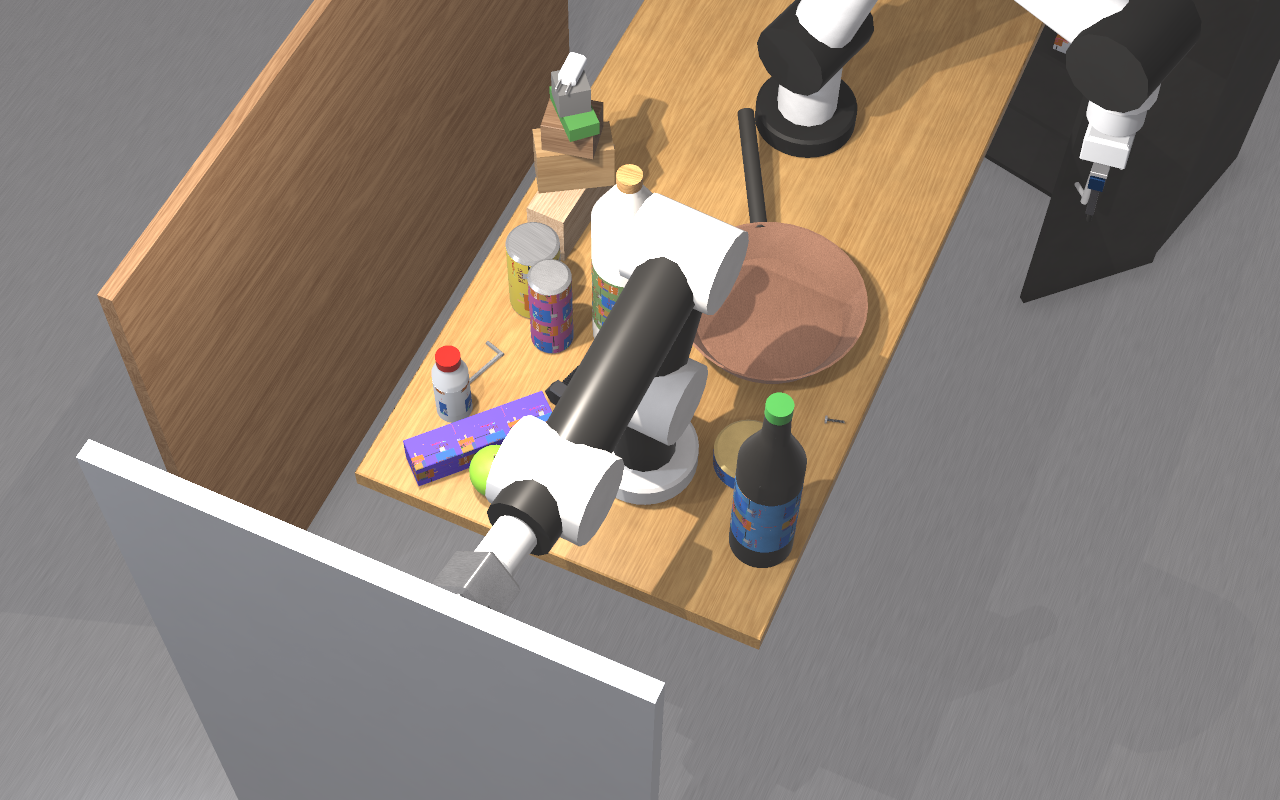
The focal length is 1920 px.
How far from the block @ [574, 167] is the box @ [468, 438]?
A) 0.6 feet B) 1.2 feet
B) 1.2 feet
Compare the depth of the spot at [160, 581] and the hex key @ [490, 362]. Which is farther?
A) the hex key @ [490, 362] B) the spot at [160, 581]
A) the hex key @ [490, 362]
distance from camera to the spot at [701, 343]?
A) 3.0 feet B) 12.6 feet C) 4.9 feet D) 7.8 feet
D) 7.8 feet
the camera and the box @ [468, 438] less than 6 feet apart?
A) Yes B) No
B) No
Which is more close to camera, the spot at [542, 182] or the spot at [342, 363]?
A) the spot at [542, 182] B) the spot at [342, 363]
A) the spot at [542, 182]
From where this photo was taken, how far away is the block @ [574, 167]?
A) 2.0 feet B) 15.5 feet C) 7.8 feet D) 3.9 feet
C) 7.8 feet
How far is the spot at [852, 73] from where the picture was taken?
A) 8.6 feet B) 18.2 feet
A) 8.6 feet
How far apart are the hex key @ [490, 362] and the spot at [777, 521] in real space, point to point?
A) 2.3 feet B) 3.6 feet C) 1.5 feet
C) 1.5 feet
